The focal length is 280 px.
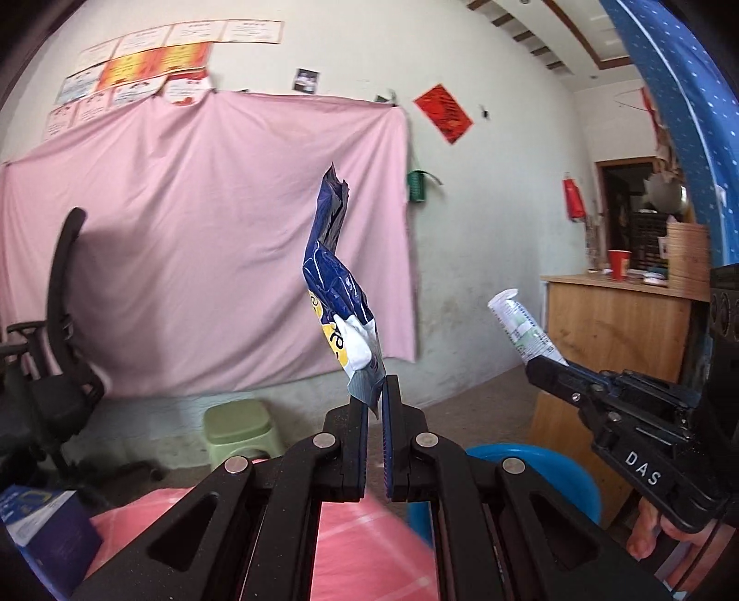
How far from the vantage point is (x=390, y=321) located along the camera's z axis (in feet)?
3.74

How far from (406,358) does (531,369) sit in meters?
1.00

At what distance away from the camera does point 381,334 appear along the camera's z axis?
114.7 centimetres

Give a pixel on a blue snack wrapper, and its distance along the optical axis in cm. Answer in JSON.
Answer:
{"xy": [335, 287], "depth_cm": 11.8}

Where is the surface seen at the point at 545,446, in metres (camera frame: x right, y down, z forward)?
(0.493, 0.380, 0.624)

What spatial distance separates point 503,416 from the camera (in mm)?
1208

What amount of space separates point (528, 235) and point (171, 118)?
6.596 feet

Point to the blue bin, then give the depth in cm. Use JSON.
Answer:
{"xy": [554, 472], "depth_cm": 31.3}

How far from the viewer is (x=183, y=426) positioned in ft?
2.70

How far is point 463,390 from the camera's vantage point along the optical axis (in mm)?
1477

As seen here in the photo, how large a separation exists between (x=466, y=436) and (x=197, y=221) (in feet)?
4.35

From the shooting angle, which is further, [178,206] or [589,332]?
[178,206]

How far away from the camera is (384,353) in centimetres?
117.2

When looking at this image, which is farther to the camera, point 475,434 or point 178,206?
point 475,434

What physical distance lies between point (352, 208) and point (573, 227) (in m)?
2.19

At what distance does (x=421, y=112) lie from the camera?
114.2cm

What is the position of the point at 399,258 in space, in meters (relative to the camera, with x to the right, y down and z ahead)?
(0.111, -0.205, 1.082)

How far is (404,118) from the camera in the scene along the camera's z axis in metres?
1.02

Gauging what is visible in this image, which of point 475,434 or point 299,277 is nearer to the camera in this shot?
point 299,277
